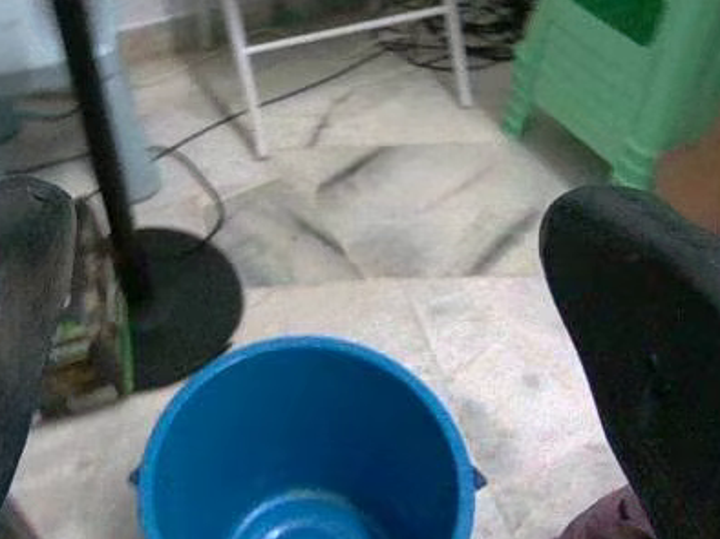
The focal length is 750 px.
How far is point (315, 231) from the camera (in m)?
1.130
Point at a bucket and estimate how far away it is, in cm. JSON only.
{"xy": [320, 521], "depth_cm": 80.2}
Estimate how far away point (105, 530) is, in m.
0.817
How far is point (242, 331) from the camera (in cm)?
99.9
